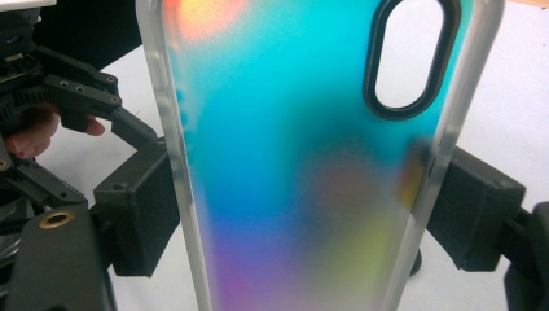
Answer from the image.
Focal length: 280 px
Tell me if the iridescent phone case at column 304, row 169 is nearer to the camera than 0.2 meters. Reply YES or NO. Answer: YES
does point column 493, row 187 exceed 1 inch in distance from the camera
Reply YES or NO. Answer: YES
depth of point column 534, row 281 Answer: roughly 62 millimeters
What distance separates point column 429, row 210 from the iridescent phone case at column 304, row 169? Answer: roughly 38 millimeters
